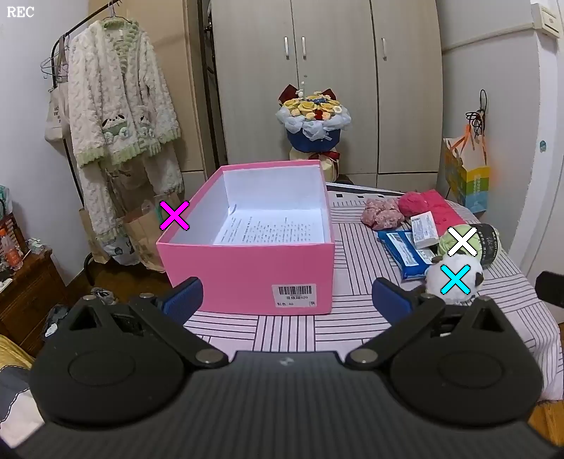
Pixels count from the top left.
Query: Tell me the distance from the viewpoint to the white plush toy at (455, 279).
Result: roughly 10.8 inches
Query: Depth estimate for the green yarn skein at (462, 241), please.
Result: roughly 13.0 inches
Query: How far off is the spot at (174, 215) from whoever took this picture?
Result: roughly 48.8 inches
